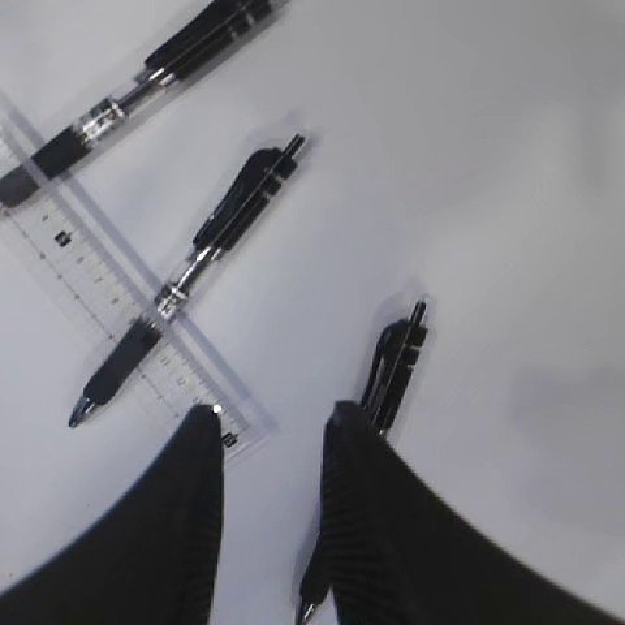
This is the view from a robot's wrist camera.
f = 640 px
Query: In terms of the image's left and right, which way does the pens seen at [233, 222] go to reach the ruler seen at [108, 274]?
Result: left
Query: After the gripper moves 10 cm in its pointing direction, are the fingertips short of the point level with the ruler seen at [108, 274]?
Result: yes
